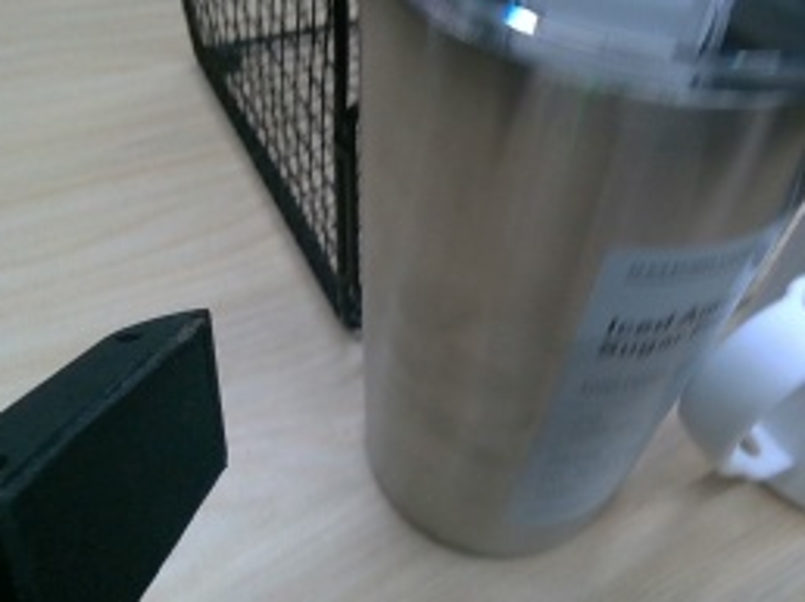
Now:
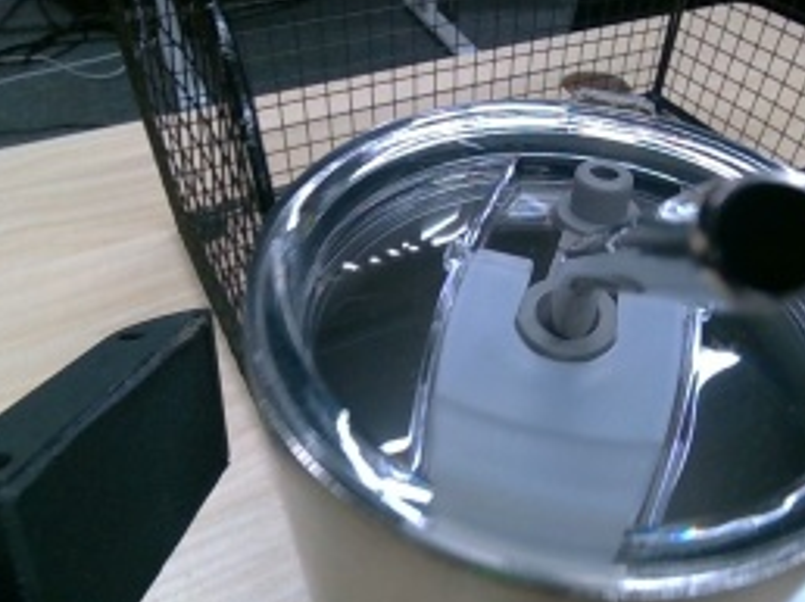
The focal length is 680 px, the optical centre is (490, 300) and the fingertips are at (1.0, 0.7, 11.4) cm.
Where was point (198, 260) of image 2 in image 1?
[218, 88]
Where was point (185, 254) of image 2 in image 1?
[205, 83]
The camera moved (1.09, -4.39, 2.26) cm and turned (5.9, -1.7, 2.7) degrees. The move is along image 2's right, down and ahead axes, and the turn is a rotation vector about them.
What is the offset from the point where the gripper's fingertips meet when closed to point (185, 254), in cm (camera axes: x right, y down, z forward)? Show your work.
Same point in image 1: (205, 83)
Lens distortion: small
With the camera's turn undone = (205, 83) rotated by (-5.9, 1.7, -2.7) degrees = (227, 173)
Disparity in y = 173 - 254 = -81 px
Pixels from centre = 173 - 300 = -127 px
Depth = (focal length * move down - pixels from centre * move ahead) / disparity = (680 * (-4.39) - (-127) * 2.26) / (-81) = (-2985.2 - (-287.02)) / (-81) = -2698.18 / (-81) = 33.3 cm
Right of the camera = (x - centre x) * depth / focal length = (185 - 490) * 33.3 / 680 = -14.9 cm
Down from the camera = (y - centre y) * depth / focal length = (254 - 300) * 33.3 / 680 = -2.3 cm
From the fingertips = (right, down, depth) - fingertips = (-14.9, -2.3, 33.3) - (1.0, 0.7, 11.4) = (-15.9, -3.0, 21.9) cm
Between the fingers? no
